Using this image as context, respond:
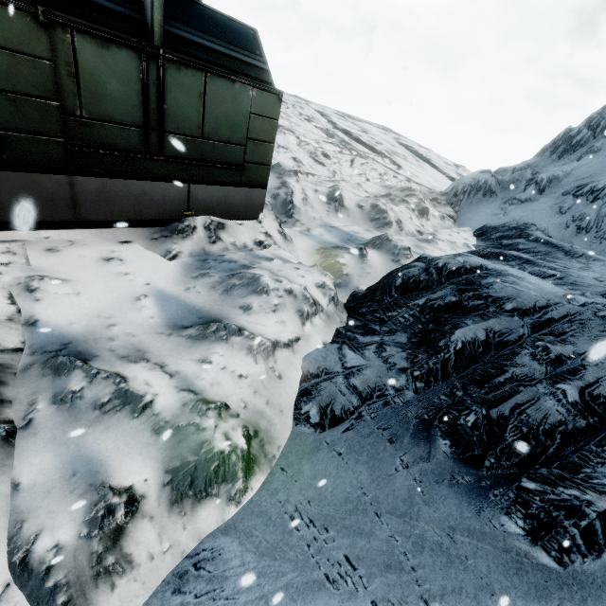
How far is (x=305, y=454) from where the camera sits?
3346 millimetres

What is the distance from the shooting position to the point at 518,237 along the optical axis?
12.5 meters

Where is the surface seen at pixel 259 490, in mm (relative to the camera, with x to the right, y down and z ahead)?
(-430, 1867, 3025)

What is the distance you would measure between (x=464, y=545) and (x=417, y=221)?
1124 cm

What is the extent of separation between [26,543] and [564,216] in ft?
62.9

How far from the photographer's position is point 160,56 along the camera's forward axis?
4426 mm

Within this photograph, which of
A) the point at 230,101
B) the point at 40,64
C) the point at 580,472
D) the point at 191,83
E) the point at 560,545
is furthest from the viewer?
the point at 230,101

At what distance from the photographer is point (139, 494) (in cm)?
245

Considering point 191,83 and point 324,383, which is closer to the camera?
point 324,383

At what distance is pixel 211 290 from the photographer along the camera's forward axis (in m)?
4.76

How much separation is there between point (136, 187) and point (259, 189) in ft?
8.23

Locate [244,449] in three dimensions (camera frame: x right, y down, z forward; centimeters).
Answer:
(-54, 136, 281)

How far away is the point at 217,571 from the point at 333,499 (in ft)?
3.76

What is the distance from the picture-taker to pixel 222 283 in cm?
483

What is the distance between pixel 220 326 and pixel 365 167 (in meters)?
17.5

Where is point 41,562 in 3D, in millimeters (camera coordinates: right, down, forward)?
(-1823, 1809, 2109)

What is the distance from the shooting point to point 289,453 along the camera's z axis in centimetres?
336

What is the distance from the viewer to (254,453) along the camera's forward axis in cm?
309

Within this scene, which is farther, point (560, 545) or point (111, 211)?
point (111, 211)

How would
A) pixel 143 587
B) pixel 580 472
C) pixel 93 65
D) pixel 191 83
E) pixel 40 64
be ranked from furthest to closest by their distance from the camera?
pixel 191 83 > pixel 93 65 > pixel 40 64 > pixel 580 472 > pixel 143 587

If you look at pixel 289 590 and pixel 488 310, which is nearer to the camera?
pixel 289 590

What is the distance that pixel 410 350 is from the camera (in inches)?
175

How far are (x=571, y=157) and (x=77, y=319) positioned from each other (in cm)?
2334
